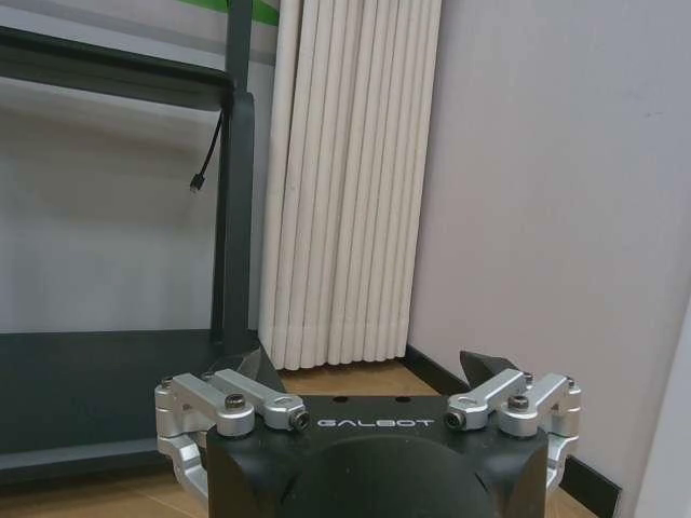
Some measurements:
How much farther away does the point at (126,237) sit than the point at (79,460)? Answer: 38.9 cm
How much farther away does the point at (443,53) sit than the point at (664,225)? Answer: 39.9 cm
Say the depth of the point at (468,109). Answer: 89.7 cm
